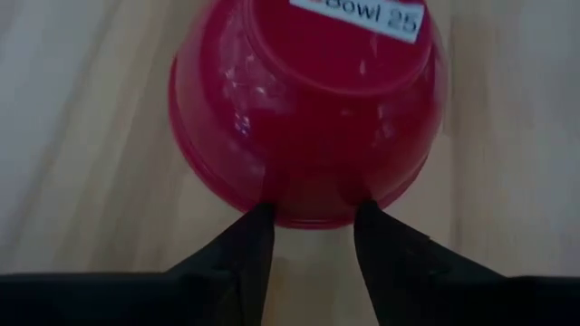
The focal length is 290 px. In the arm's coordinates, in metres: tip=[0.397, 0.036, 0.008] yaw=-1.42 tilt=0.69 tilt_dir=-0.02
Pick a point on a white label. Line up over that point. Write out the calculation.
White label: pixel (391, 18)
Going straight down, the gripper lands at: (319, 217)
Error right in the picture: about 0.012 m
Error up in the picture: about 0.048 m
Picture right, in the arm's axes = (cos(yaw), sin(yaw)) = (cos(-1.42), sin(-1.42)) = (0.150, -0.989)
Picture up, in the arm's axes = (-sin(yaw), cos(yaw)) = (0.989, 0.150)
Move = error right * picture right + error up * picture up = 0.012 * (0.150, -0.989) + 0.048 * (0.989, 0.150) = (0.049, -0.005) m
Goal = tip + move = (0.397, 0.036) + (0.049, -0.005) = (0.446, 0.031) m
Length of the move = sqrt(0.049^2 + (-0.005)^2) = 0.049 m
Lined up already (within 0.02 m)? 0.049 >= 0.02, so no
